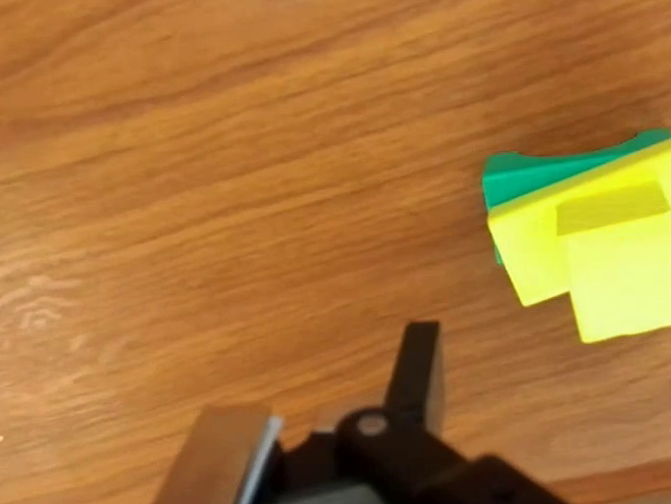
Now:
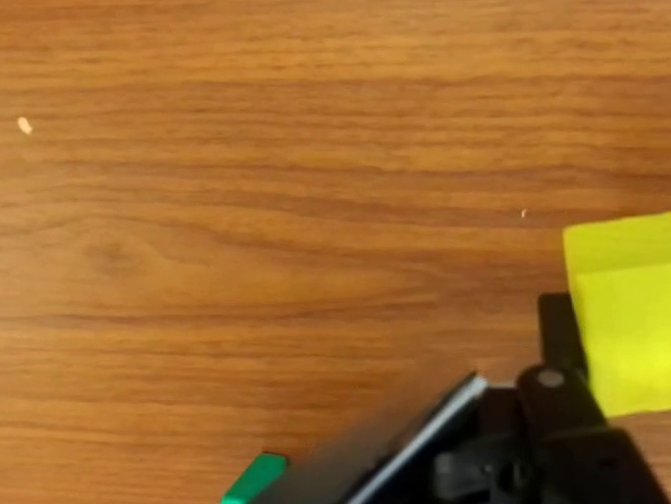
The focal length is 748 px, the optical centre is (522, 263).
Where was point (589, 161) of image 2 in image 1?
out of view
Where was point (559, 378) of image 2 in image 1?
on the gripper
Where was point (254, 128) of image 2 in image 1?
out of view
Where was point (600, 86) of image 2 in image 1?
out of view
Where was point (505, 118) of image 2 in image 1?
out of view
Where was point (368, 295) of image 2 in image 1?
out of view
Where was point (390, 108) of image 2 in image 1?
out of view
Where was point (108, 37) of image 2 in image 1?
out of view
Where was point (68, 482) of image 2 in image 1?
[293, 260]
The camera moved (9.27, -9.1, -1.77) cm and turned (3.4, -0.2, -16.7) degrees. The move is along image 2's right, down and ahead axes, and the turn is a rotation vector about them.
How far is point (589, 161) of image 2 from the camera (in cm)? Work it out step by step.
Same point in image 1: out of view, so can't triangulate
Depth: about 23.1 cm
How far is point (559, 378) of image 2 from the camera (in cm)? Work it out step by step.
Same point in image 1: it moves with the camera, so can't triangulate
Depth: about 12.6 cm
